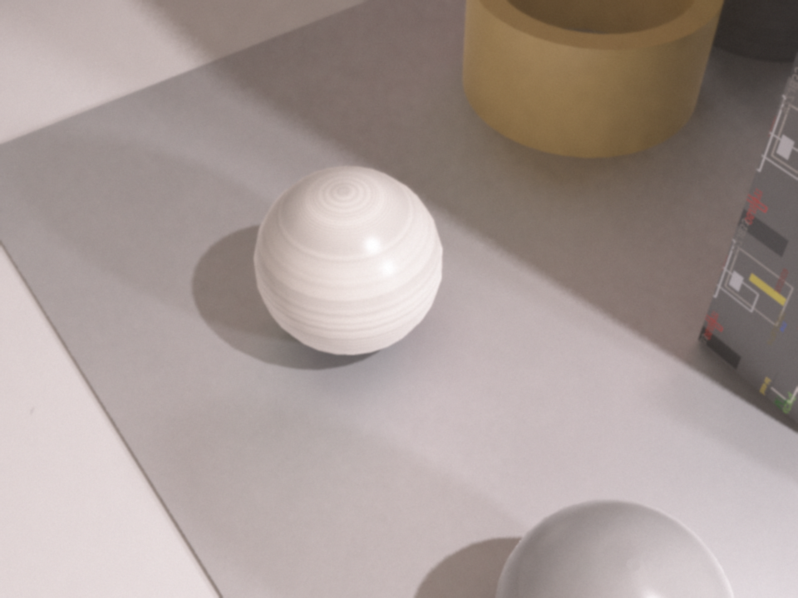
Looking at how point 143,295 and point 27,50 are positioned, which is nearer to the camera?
point 143,295

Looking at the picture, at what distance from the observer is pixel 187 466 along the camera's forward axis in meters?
0.290

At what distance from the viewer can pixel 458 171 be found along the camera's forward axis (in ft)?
1.225

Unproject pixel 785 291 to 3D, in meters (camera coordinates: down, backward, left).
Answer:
(-0.002, -0.277, -0.106)

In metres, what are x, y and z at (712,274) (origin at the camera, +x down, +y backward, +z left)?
(-0.008, -0.338, -0.106)

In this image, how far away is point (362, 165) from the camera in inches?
14.79

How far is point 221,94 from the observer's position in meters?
0.405

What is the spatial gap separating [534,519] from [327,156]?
166mm

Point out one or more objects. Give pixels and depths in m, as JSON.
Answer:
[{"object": "ball", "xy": [348, 260], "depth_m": 0.276}]

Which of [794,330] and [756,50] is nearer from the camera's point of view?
[794,330]

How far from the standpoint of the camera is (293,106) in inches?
15.72

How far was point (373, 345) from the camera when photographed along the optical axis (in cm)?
29.3

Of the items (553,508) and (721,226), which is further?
(721,226)

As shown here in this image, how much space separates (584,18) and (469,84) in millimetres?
72

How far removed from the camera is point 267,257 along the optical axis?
0.287 meters

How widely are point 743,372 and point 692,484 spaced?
1.72 inches

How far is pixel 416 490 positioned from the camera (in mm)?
284

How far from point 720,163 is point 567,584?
0.708 ft
